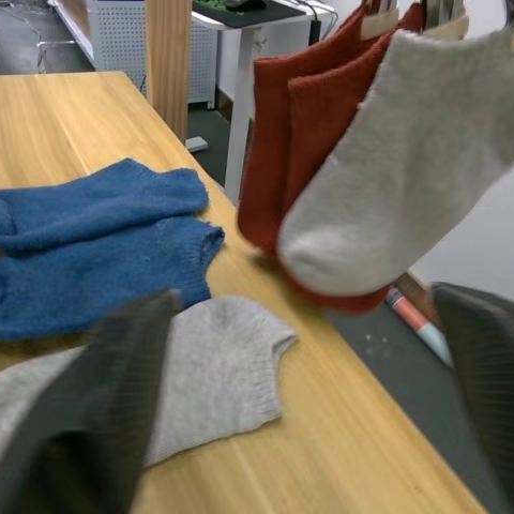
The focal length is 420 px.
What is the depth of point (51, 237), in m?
0.297
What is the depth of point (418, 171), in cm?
22.3
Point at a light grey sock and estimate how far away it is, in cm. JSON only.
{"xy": [454, 111], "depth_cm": 20.0}
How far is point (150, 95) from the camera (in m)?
0.519
